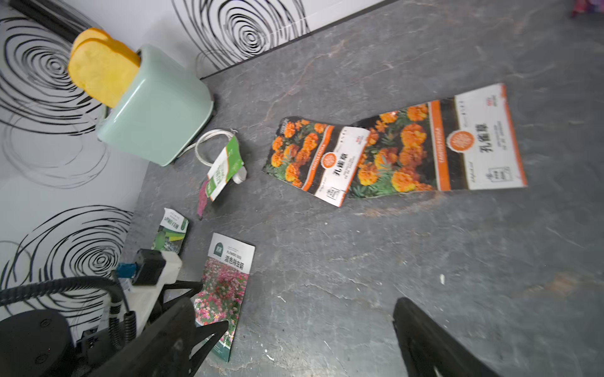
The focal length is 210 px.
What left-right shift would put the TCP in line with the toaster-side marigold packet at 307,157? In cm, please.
Right 1.7 cm.
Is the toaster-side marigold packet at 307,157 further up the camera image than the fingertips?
Yes.
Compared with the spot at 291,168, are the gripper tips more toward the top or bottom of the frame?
Bottom.
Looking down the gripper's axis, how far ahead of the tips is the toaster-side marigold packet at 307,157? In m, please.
~0.267 m.
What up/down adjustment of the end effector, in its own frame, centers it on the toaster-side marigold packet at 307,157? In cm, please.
Down 2.5 cm.
